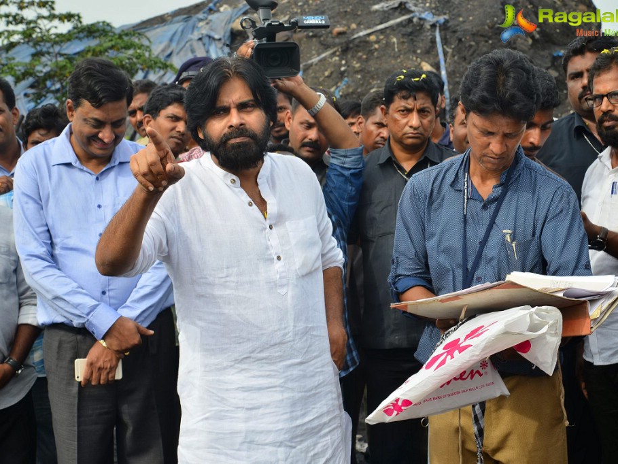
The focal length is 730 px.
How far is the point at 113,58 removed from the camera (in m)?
10.2

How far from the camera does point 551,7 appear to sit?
38.9ft

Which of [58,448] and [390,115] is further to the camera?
[390,115]

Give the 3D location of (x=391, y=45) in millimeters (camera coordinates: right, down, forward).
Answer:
(1278, -2889, 11311)

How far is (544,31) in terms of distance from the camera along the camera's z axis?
1132cm

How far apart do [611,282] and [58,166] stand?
101 inches

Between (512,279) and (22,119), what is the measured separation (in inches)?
294

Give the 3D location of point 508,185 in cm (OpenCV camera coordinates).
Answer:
(79, -18, 288)

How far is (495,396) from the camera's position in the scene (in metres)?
2.62

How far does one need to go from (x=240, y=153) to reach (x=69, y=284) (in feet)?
3.63

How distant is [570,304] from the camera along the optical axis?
2.41 metres

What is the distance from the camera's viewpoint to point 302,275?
2.85 meters

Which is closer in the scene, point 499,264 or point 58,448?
point 499,264

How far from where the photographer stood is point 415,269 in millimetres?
3001

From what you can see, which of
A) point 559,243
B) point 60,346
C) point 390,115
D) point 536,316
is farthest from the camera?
point 390,115

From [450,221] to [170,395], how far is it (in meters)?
1.74

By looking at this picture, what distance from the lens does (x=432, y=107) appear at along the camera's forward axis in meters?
4.25

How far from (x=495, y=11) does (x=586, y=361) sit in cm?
901

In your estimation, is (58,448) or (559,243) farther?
(58,448)

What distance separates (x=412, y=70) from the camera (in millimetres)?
4445

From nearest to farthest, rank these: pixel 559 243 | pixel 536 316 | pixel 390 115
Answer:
1. pixel 536 316
2. pixel 559 243
3. pixel 390 115

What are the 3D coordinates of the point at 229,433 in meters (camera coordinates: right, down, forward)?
(-0.29, 0.73, 2.66)

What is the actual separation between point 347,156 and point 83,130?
1.34m
